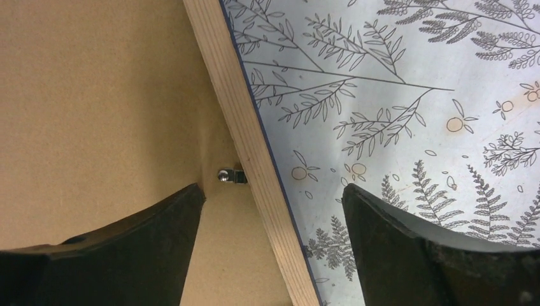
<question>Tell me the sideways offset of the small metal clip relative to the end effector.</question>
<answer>Left: 2.3 centimeters</answer>
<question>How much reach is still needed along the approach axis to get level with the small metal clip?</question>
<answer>0.9 centimeters</answer>
